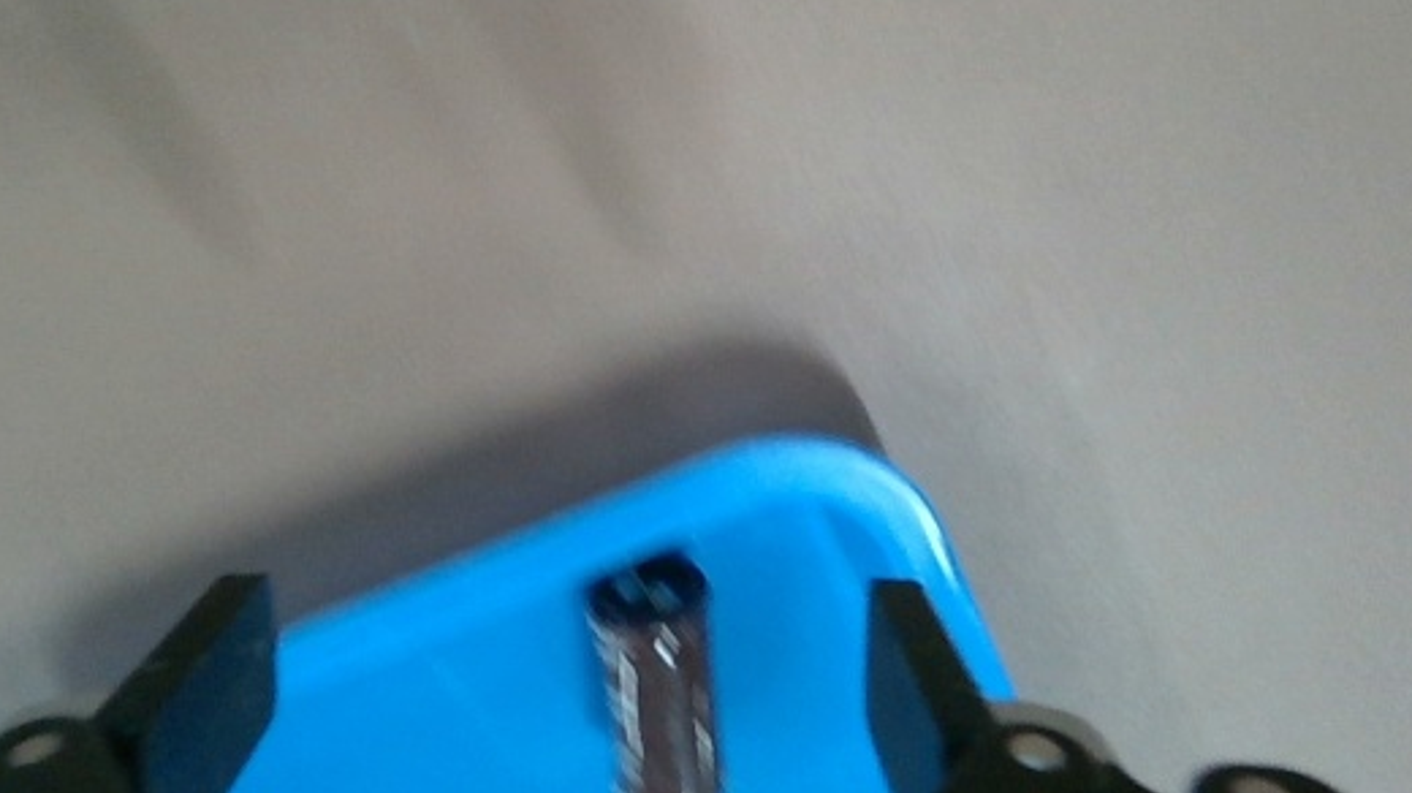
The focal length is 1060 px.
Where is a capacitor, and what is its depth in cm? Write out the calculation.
Position in the image: (655, 685)
Edges: (609, 696), (712, 688)
Apparent span = √((712 - 609)² + (696 - 688)²) = 103 px
Physical span ≈ 2.4 cm
Distance = focal length · physical span / apparent span = 1060 · 2.4 / 103 = 24.7 cm
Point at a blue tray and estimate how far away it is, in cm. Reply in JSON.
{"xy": [791, 514], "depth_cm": 26.3}
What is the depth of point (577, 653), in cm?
27.4
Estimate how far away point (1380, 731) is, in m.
0.296
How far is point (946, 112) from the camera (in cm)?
23.5
